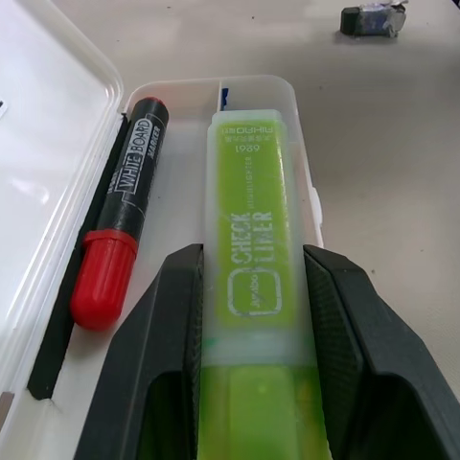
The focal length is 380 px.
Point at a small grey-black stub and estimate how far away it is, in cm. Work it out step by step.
Position in the image: (372, 16)
Opposite edges: (340, 19), (404, 19)
Apparent size = 404 - 340 = 64 px
Real size ~ 4.1 cm
Depth = focal length * real size / apparent size = 380 * 4.1 / 64 = 24.3 cm
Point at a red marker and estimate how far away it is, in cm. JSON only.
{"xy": [116, 260], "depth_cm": 12.5}
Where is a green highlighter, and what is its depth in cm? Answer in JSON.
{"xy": [251, 260], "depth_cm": 8.8}
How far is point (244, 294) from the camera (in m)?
0.08
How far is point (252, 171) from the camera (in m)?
0.10
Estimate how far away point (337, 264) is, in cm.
8.2
